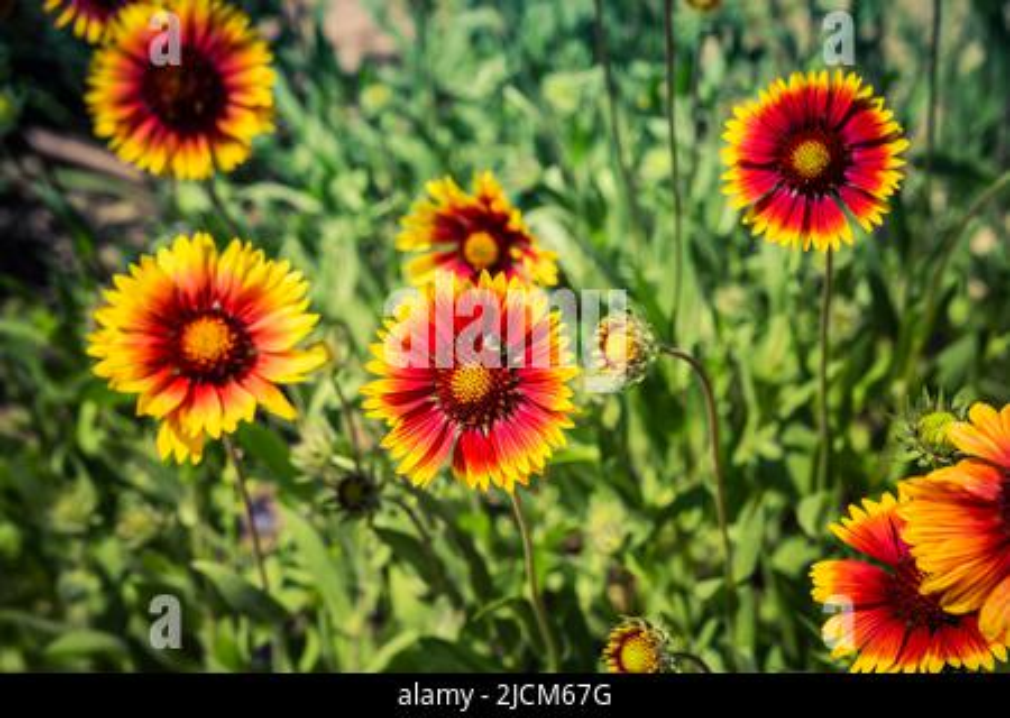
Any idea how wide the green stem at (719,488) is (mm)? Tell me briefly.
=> About 2 mm.
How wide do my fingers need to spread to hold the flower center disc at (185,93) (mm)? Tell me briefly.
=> roughly 26 mm
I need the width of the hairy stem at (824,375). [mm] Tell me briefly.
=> About 3 mm.
